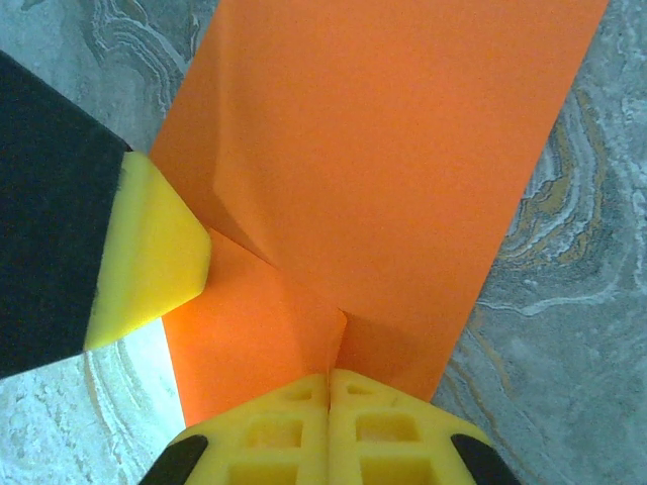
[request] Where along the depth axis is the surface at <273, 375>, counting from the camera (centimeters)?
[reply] 9.8
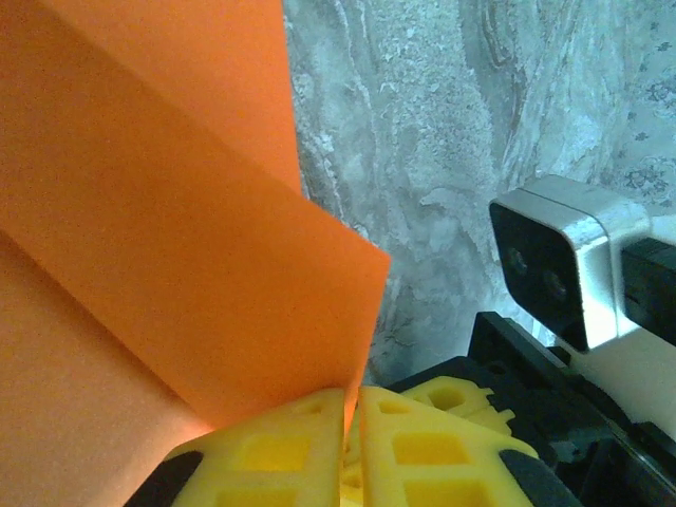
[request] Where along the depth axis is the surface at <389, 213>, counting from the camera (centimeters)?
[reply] 13.8
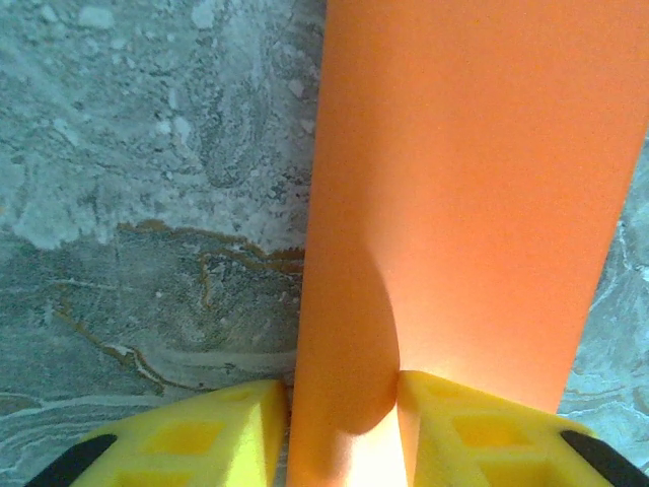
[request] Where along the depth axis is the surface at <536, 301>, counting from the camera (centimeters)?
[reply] 10.3
